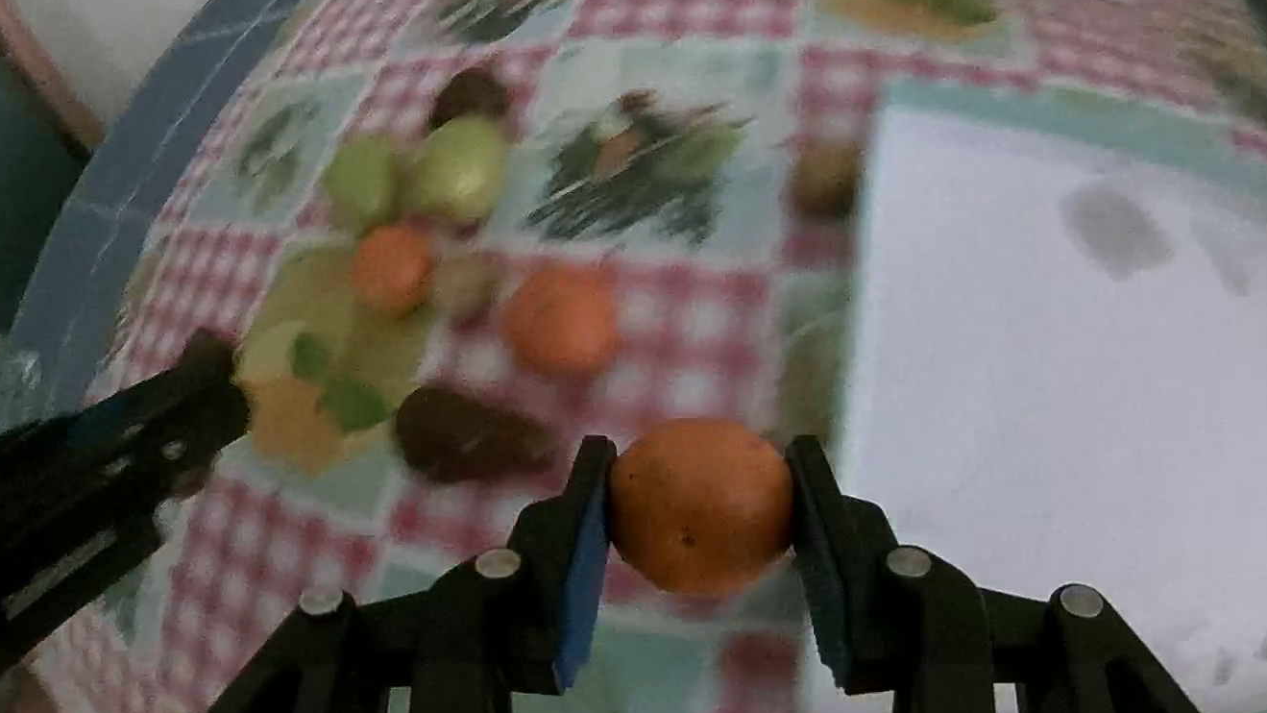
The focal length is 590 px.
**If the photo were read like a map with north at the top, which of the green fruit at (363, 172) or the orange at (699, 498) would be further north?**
The green fruit

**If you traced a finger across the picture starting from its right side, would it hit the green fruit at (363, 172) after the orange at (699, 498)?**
Yes

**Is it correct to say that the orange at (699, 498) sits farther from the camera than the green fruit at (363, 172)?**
No

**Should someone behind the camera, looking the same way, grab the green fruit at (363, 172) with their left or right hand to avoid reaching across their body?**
Left

